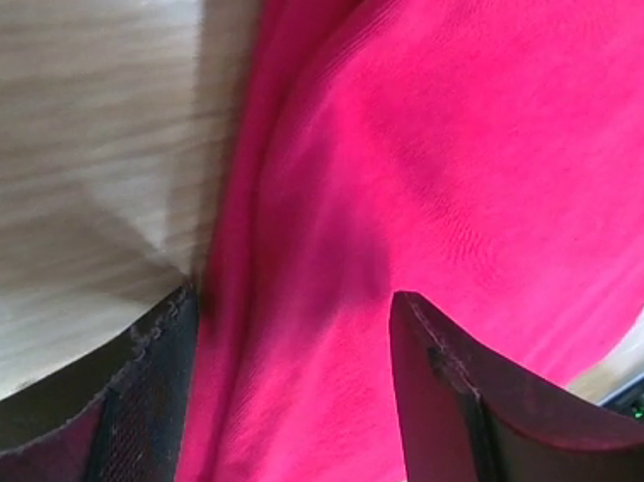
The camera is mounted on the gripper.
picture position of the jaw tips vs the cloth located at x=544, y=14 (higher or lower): lower
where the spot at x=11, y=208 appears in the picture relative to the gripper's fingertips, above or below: above
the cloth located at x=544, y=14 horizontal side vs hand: right
